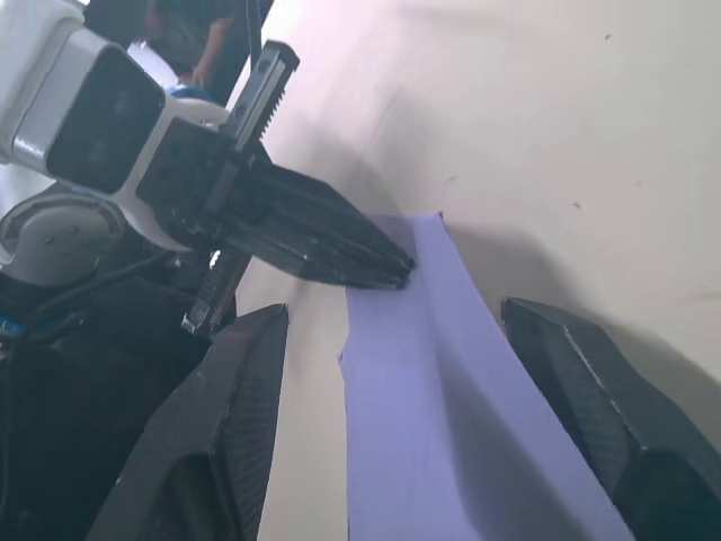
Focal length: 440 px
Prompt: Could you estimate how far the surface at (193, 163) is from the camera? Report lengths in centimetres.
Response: 16 cm.

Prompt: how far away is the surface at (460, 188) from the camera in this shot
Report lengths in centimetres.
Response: 15 cm.

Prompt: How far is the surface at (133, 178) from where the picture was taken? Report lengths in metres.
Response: 0.16 m.

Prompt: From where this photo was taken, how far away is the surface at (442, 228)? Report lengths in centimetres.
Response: 12 cm.

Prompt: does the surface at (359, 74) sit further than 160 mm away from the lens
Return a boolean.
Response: True

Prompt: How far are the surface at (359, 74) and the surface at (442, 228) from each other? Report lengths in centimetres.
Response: 16 cm.

